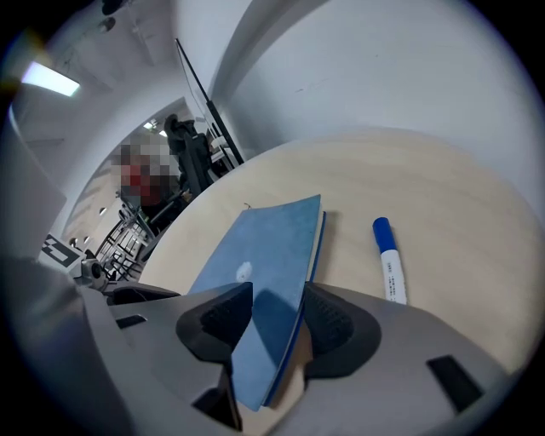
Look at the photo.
Q: How far does the camera sit from the marker @ [389, 260]? Round it.
A: around 4 in
Q: From this vantage point, how far off is the spot at [272, 142]? Round it.
A: around 47 in
Q: How far into the scene is the spot at [273, 295], counting from the camera? Round it.
A: around 4 in
Q: which of the spot at [216, 238] and the spot at [314, 322] does the camera see from farther away
A: the spot at [216, 238]
